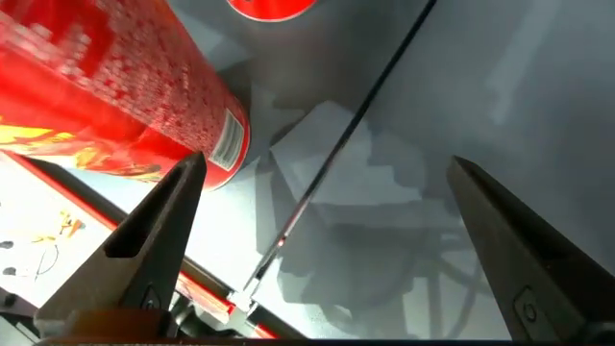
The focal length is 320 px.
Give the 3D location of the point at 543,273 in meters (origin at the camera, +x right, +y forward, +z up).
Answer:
(0.054, 0.071, -0.024)

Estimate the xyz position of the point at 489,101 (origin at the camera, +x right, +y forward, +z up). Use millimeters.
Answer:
(118, 201, 44)

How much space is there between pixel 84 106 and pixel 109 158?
2.7 cm

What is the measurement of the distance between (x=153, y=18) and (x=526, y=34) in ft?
0.757

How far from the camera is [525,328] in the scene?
0.078 m

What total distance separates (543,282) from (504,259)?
0.016m

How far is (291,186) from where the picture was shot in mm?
194

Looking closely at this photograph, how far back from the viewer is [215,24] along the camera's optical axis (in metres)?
0.218

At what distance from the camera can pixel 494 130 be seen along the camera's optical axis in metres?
0.197

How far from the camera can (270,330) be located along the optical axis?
0.582 ft

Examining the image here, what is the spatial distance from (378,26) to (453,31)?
50 millimetres

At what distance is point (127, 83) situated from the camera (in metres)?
0.085

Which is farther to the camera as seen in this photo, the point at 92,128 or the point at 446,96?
the point at 446,96

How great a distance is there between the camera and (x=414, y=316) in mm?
176

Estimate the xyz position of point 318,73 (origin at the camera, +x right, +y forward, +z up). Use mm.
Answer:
(8, 209, 64)

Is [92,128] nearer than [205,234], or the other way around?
[92,128]

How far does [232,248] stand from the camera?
18.8 centimetres

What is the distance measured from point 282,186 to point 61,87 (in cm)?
13.3

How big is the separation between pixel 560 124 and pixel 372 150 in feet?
0.392

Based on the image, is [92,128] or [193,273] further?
[193,273]

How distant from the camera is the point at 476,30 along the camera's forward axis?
21.2cm
